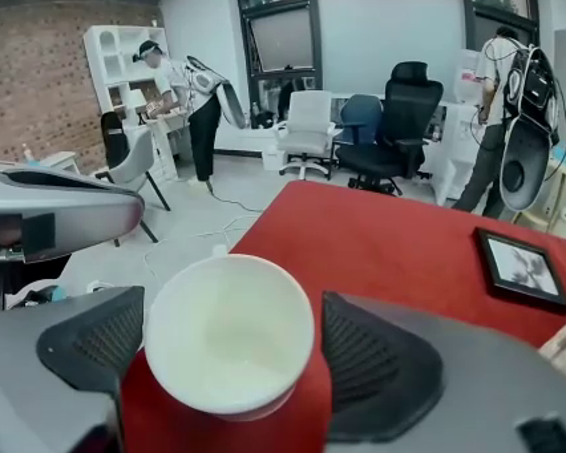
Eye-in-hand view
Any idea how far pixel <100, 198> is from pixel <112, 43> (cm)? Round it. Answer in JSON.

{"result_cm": 261}

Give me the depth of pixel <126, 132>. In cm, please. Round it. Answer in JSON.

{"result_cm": 145}

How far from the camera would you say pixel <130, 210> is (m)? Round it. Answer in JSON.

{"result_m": 0.10}

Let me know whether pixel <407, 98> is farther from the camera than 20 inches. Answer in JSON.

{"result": true}

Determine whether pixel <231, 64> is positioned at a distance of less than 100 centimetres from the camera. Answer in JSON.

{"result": false}

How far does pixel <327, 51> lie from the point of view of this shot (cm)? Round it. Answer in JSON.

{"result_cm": 180}

